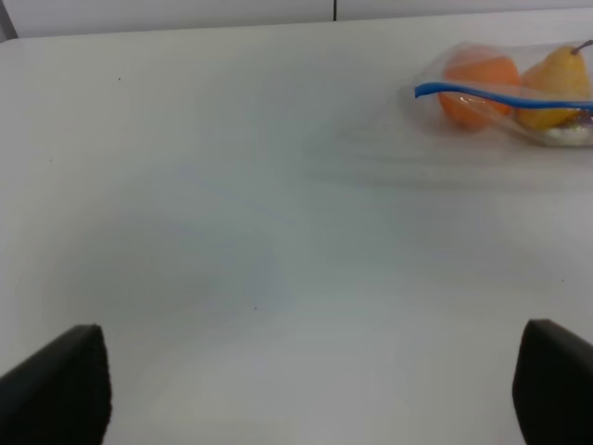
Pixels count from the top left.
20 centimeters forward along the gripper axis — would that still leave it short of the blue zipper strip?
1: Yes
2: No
1

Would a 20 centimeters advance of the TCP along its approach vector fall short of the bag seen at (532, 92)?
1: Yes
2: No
1

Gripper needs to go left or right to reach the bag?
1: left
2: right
2

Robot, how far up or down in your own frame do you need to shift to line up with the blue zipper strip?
Up 0.4 centimeters.

